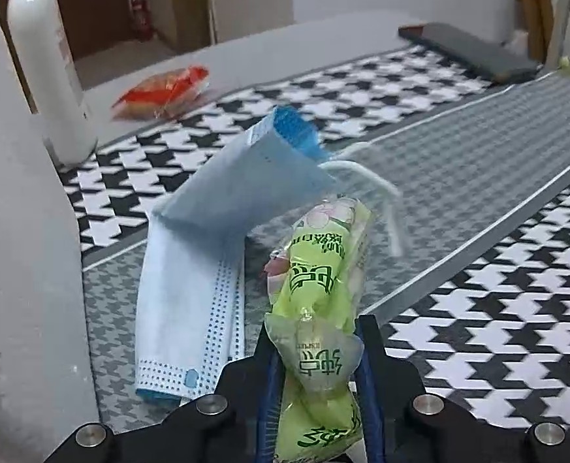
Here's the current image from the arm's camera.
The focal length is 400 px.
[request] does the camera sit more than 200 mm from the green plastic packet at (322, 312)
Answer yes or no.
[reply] no
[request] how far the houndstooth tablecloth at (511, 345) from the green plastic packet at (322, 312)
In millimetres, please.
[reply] 98
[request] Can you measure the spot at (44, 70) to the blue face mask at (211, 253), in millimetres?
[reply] 186
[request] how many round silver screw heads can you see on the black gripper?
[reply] there are four round silver screw heads.
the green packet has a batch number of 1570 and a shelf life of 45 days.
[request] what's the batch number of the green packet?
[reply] the green packet's batch number is 1570.
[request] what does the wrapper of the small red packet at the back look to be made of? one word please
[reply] plastic
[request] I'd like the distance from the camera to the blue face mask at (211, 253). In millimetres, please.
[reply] 181
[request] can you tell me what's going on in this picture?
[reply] a black gripper is at a green packet on a table with a black and white patterned cover, with a light blue face mask beside it and a red packet and a white bottle further back.
